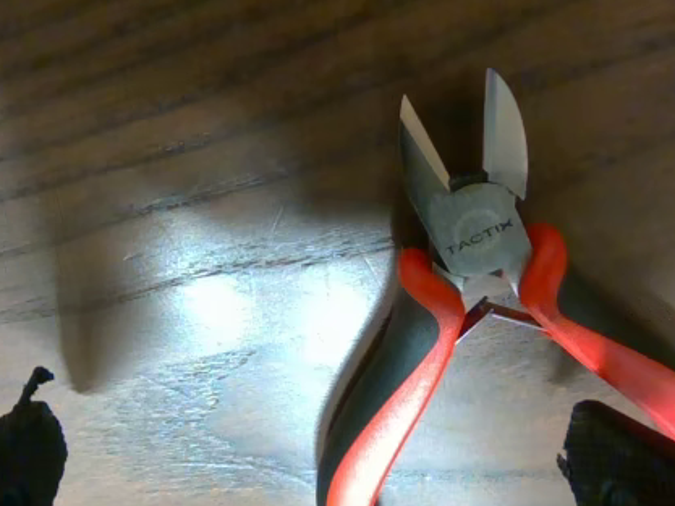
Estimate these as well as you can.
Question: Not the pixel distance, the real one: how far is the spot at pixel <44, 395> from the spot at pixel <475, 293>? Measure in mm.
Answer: About 86 mm

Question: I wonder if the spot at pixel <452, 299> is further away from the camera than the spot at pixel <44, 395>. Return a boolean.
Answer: False

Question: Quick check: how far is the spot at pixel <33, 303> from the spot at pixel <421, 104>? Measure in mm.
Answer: About 75 mm

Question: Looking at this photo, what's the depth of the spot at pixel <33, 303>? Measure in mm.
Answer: About 92 mm

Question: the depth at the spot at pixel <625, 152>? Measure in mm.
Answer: About 83 mm

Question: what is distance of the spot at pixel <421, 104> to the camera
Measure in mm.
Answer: About 78 mm

